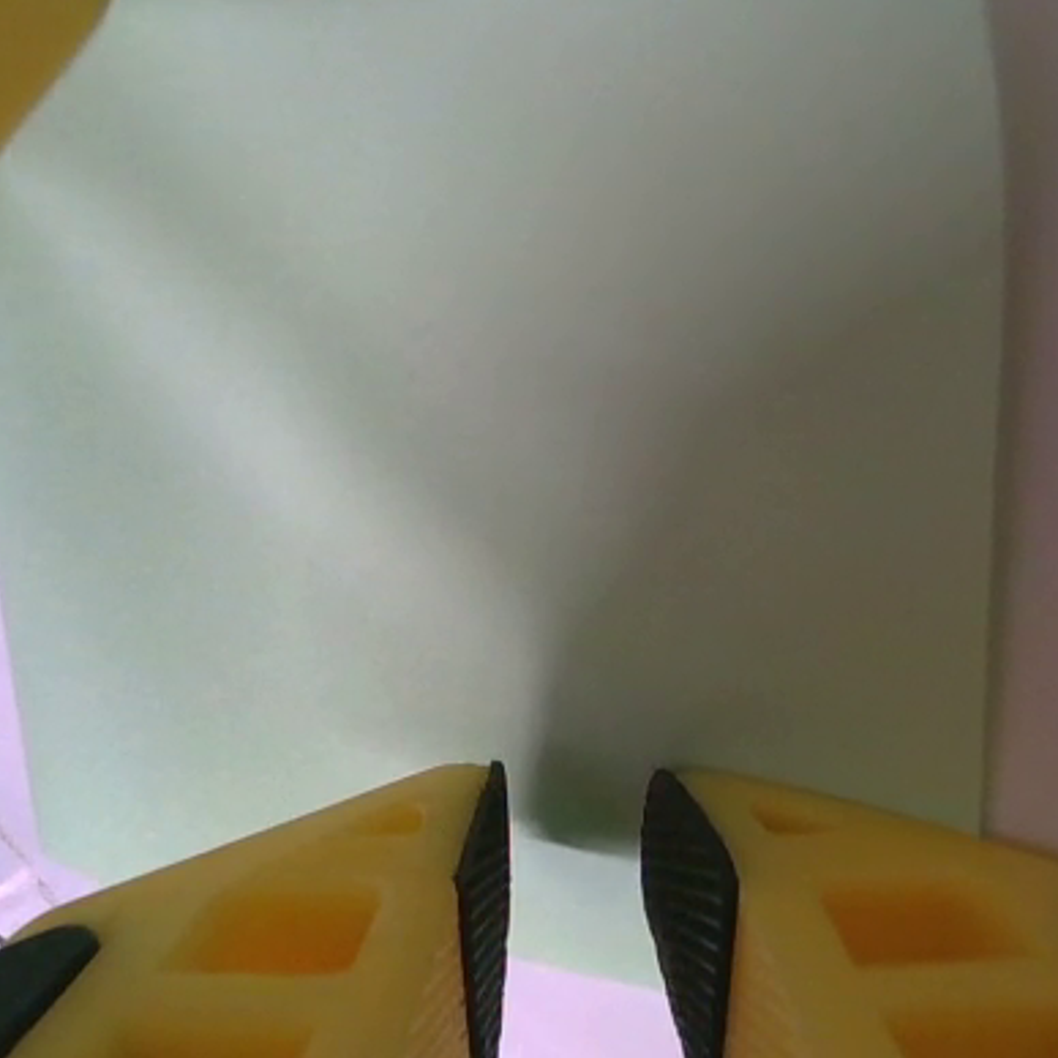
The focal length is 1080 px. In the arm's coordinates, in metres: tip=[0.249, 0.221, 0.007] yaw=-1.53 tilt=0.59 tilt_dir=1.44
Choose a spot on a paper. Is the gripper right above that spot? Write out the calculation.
Paper: at (497, 301)
Spot straight below the gripper: (608, 806)
Error right in the picture: about -0.008 m
Error up in the picture: about 0.044 m
Picture right, in the arm's axes = (cos(yaw), sin(yaw)) = (cos(-1.53), sin(-1.53)) = (0.041, -0.999)
Picture up, in the arm's axes = (-sin(yaw), cos(yaw)) = (0.999, 0.041)
Move = error right * picture right + error up * picture up = -0.008 * (0.041, -0.999) + 0.044 * (0.999, 0.041) = (0.044, 0.010) m
Goal = tip + move = (0.249, 0.221) + (0.044, 0.010) = (0.293, 0.231) m
Length of the move = sqrt(0.044^2 + 0.010^2) = 0.045 m
Lined up (within 0.02 m)? 0.045 >= 0.02, so no
